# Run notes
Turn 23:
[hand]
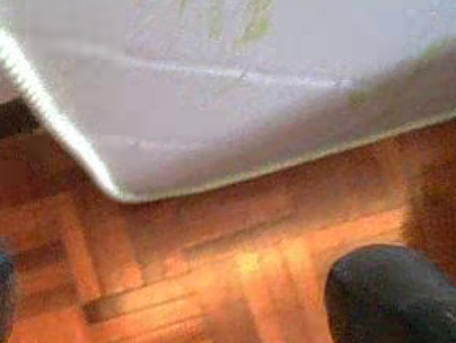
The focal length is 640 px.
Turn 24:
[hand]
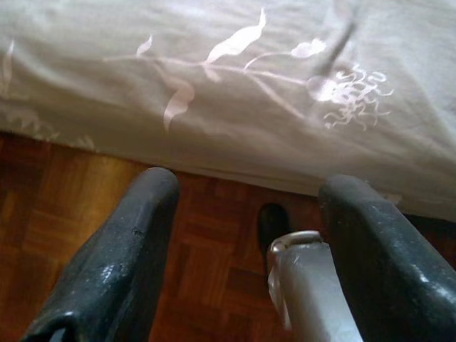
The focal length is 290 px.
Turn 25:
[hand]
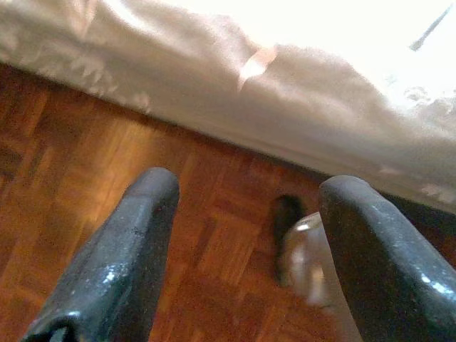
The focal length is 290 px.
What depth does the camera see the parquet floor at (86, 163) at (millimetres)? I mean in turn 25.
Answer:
763 millimetres or so.
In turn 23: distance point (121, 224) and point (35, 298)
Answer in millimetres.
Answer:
It's about 125 millimetres.
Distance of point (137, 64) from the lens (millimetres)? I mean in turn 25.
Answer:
It's roughly 346 millimetres from the lens.
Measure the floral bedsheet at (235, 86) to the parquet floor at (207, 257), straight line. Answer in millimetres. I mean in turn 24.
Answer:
Around 520 millimetres.
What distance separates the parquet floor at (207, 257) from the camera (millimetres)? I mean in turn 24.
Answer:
Depth: 692 millimetres.
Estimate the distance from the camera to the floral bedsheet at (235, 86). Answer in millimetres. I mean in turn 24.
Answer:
260 millimetres or so.
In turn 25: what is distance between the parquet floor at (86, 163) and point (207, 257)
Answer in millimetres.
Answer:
roughly 404 millimetres
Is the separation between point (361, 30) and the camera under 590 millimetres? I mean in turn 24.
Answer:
yes
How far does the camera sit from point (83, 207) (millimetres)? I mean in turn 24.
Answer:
About 732 millimetres.
